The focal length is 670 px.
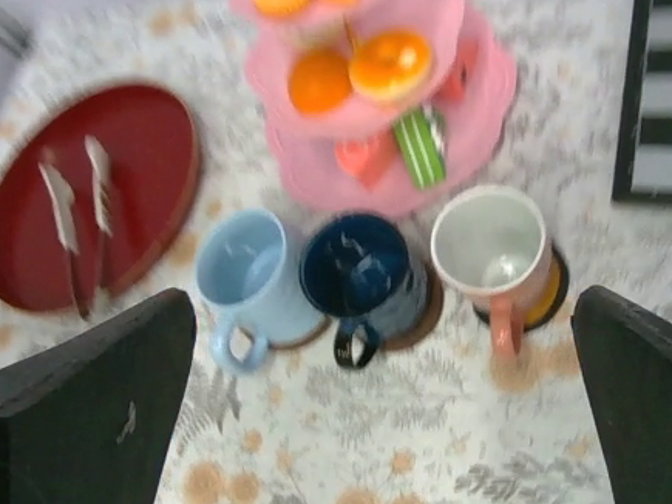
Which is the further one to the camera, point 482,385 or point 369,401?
point 369,401

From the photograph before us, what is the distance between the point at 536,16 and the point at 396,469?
1.476 ft

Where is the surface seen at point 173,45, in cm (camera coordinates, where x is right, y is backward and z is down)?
(-20.6, -85.8, -26.4)

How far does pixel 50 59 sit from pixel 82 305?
16.62 inches

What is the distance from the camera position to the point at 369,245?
56.5cm

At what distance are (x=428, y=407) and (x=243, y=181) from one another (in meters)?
0.318

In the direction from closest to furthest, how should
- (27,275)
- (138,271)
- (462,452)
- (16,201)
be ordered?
1. (462,452)
2. (138,271)
3. (27,275)
4. (16,201)

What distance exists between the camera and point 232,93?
779 mm

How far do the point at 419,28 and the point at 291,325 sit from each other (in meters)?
0.270

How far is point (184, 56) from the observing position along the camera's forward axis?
839 mm

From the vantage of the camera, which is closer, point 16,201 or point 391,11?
point 391,11

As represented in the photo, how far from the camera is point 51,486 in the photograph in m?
0.092

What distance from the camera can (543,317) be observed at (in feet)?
1.738

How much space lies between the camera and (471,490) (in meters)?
0.506

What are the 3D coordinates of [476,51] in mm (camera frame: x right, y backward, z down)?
(139, -640, -197)

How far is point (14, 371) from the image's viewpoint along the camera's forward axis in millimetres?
101

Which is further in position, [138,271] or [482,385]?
[138,271]

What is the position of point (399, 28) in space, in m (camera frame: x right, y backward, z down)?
(0.052, -0.536, -0.183)

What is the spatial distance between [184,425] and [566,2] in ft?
1.800

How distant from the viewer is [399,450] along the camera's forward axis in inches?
21.27

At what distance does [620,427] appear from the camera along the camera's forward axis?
119 mm

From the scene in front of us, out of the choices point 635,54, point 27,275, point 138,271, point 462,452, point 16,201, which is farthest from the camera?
point 16,201

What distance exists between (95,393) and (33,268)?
0.756 meters
